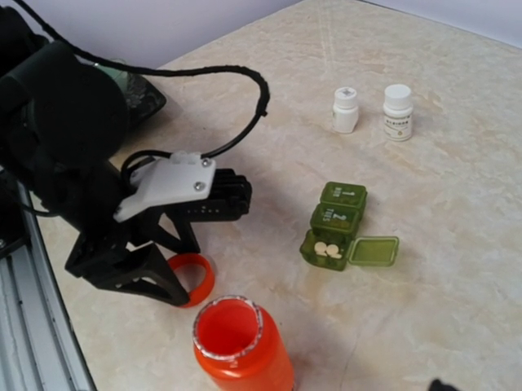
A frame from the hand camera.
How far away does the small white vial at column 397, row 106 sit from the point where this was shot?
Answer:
43.2 cm
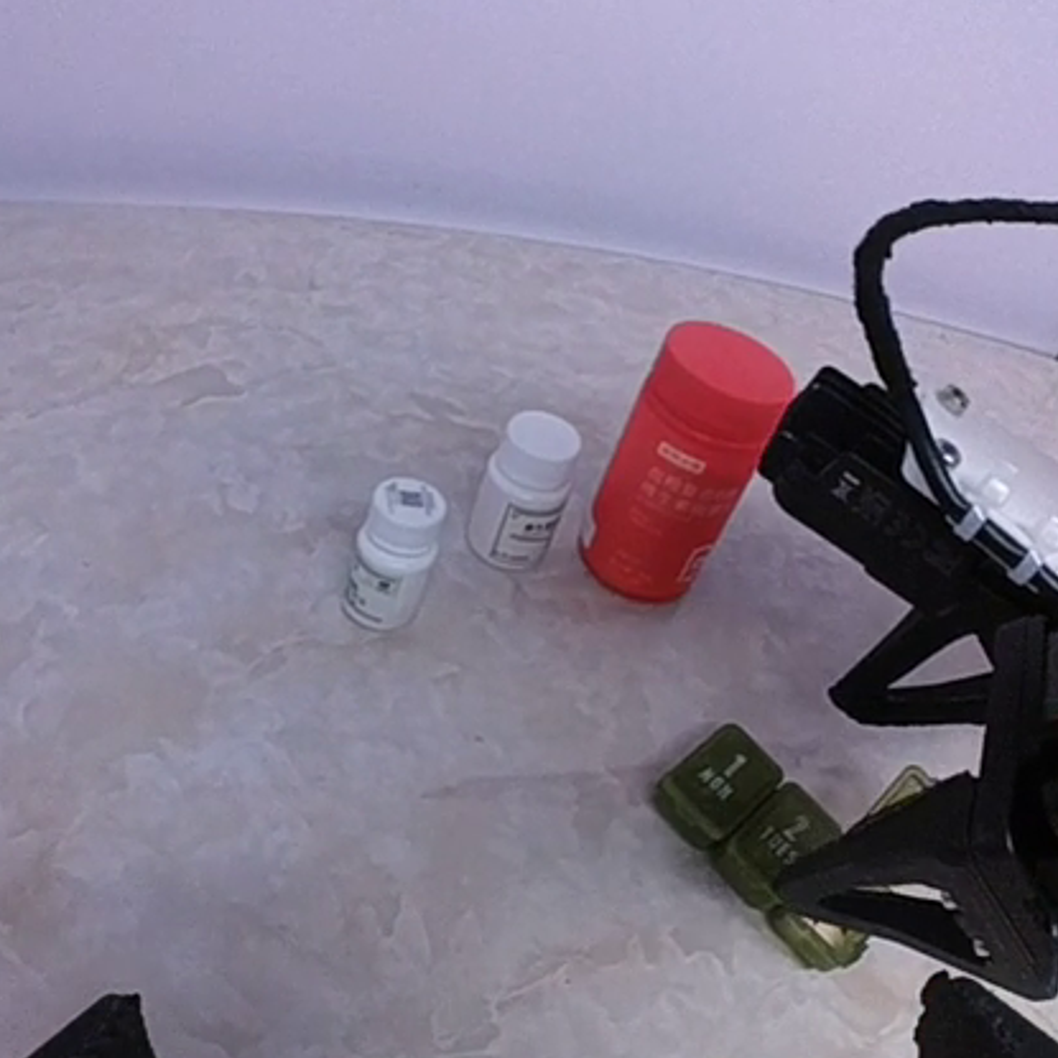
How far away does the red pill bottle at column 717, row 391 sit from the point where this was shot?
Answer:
29.8 cm
